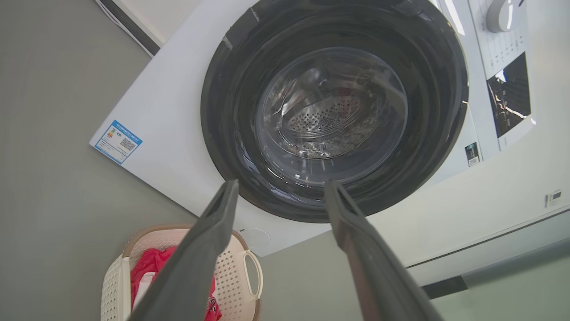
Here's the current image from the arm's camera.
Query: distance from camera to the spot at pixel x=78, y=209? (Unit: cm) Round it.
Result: 43 cm
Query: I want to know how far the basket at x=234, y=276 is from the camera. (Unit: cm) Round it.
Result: 53 cm
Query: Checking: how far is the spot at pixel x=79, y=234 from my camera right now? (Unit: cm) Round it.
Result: 41 cm
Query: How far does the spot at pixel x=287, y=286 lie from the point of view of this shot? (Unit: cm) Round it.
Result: 79 cm
